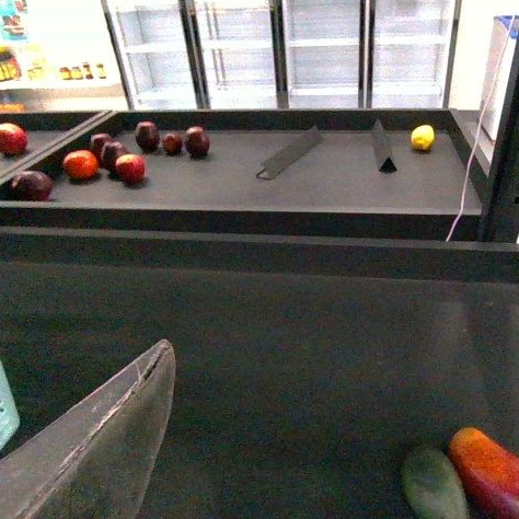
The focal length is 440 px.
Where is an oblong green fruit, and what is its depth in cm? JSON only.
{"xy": [433, 486], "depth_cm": 44.3}
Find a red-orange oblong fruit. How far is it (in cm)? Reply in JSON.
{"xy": [500, 485], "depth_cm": 44.1}
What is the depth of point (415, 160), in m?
1.259
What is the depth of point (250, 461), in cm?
51.1
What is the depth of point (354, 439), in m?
0.531
